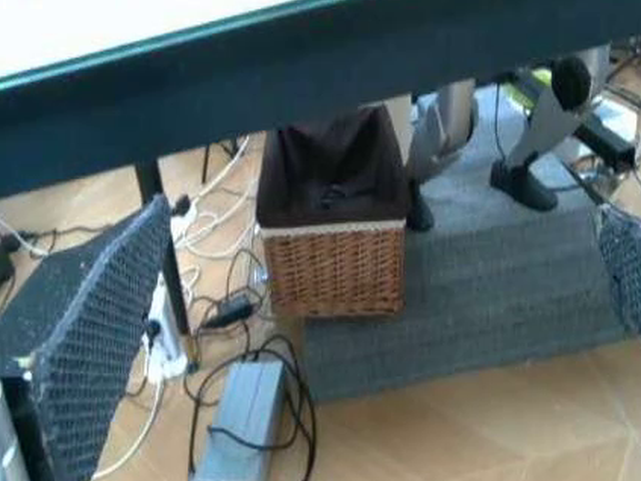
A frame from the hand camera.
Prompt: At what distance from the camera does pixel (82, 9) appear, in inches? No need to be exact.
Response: 12

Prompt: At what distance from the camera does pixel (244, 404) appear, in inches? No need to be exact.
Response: 43

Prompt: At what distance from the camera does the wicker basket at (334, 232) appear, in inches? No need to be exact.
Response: 40

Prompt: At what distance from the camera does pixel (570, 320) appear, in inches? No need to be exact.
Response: 41

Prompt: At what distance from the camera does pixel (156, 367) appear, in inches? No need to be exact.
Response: 49

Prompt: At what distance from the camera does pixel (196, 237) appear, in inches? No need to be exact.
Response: 68

